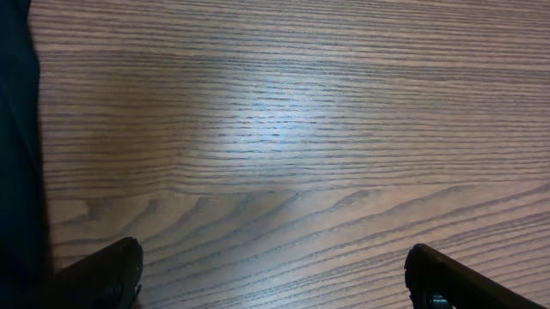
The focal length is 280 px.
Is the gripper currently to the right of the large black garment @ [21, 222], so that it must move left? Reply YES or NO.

YES

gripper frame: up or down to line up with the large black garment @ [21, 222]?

down

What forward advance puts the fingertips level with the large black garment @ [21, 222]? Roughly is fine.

~48 mm

